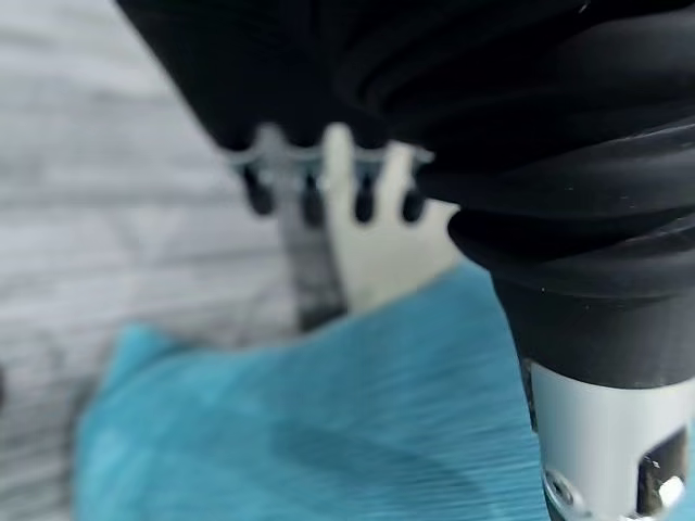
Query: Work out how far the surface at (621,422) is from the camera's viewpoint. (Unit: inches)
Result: ~3.2 inches
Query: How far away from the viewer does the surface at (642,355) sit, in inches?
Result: ~2.8 inches
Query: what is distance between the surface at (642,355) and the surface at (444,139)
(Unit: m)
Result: ~0.061 metres
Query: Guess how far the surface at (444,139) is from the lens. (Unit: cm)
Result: ~6.1 centimetres
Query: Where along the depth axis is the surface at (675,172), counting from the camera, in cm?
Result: ~4.8 centimetres
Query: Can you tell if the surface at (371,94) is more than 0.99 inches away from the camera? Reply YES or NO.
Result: YES
